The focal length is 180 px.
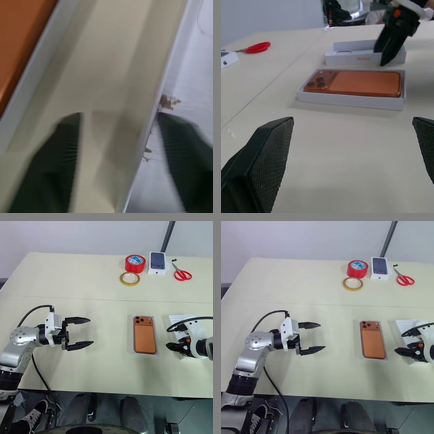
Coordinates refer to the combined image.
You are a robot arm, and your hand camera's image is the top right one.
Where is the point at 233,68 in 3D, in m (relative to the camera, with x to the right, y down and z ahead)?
(-0.255, -0.105, 0.488)

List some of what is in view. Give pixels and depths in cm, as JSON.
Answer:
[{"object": "white box", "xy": [350, 99], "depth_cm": 26.3}, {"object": "lid", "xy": [346, 46], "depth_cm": 43.7}]

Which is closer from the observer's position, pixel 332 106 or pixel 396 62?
pixel 332 106

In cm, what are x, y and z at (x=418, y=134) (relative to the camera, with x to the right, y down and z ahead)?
(5.0, 1.5, 9.3)

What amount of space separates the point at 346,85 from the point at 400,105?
0.091 meters

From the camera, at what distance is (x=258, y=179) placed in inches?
2.44

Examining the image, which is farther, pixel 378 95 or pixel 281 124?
pixel 378 95

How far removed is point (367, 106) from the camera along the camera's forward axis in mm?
258

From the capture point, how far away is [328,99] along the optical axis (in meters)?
0.278

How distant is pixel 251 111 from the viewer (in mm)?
300

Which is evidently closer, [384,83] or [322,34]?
[384,83]

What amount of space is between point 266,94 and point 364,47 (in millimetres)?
256

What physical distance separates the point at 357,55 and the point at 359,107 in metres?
0.158

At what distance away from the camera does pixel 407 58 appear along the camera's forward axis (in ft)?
1.227

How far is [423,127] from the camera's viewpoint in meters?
0.087

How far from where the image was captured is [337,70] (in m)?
0.332

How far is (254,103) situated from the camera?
0.320 meters

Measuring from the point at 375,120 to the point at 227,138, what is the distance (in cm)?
20.7
